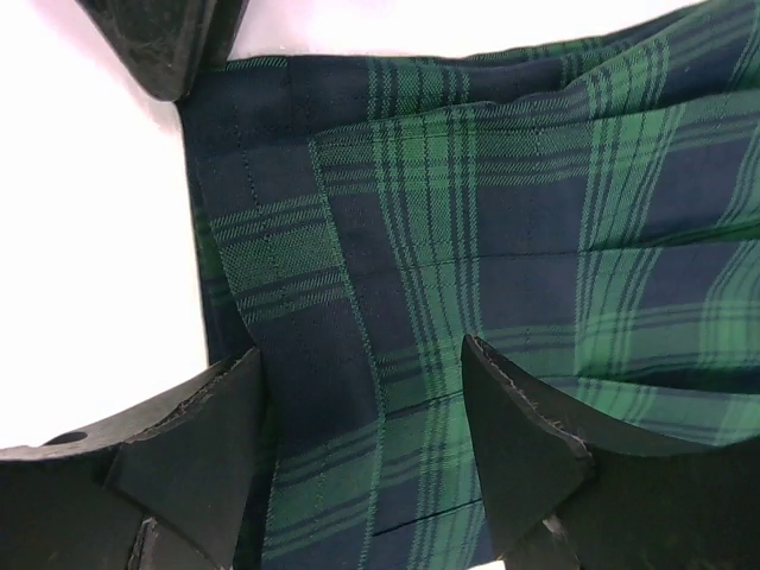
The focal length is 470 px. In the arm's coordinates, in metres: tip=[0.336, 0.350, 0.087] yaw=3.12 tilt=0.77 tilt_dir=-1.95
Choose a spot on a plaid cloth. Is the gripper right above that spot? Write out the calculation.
Plaid cloth: pixel (548, 201)
Going straight down, the gripper lands at: (349, 332)
Gap right in the picture: about 0.083 m
Gap up in the picture: about 0.046 m
Picture right, in the arm's axes = (cos(yaw), sin(yaw)) = (cos(3.12), sin(3.12)) = (-1.000, 0.022)
Picture up, in the arm's axes = (-sin(yaw), cos(yaw)) = (-0.022, -1.000)
Move = gap right * picture right + gap up * picture up = 0.083 * (-1.000, 0.022) + 0.046 * (-0.022, -1.000) = (-0.084, -0.044) m
Target = tip + move = (0.336, 0.350) + (-0.084, -0.044) = (0.252, 0.306) m
Length of the move = sqrt((-0.084)^2 + (-0.044)^2) = 0.095 m
Lined up (within 0.02 m)? 0.095 >= 0.02, so no
